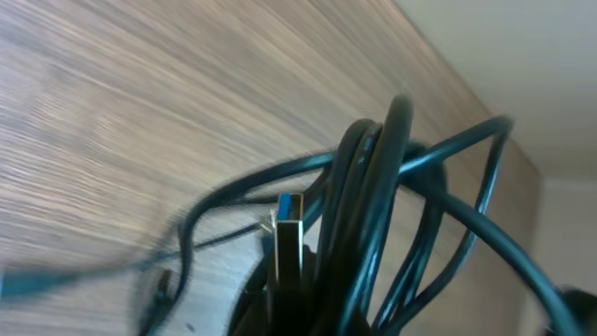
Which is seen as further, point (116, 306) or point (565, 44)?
point (565, 44)

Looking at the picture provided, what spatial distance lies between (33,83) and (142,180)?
0.10 metres

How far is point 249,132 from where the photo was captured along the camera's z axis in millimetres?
357

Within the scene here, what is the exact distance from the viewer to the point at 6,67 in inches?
9.49

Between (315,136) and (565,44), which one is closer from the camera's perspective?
(315,136)

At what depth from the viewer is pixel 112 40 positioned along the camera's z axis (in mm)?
281

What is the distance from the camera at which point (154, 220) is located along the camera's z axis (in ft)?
0.98

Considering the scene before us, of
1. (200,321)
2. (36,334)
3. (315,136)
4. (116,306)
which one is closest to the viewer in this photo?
(36,334)

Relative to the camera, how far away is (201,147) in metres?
0.33

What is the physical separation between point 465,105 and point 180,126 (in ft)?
1.65

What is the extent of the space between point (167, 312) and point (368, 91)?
1.098ft

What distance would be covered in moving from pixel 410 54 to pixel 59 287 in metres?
0.49

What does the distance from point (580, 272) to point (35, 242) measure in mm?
943

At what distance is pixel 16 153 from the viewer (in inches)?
9.57

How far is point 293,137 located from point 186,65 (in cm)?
12.8

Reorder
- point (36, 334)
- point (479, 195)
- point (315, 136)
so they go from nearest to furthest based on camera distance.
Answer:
1. point (36, 334)
2. point (315, 136)
3. point (479, 195)

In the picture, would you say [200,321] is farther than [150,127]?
Yes

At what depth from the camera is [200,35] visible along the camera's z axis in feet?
1.07

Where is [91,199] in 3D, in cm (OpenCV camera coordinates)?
(-14.9, 2.3, 27.0)

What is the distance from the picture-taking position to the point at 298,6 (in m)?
0.40

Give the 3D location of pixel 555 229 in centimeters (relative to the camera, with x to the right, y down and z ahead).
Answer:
(58.2, 13.9, 82.5)

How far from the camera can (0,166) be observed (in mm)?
238

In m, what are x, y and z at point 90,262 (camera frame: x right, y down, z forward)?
(-0.150, 0.069, 0.268)
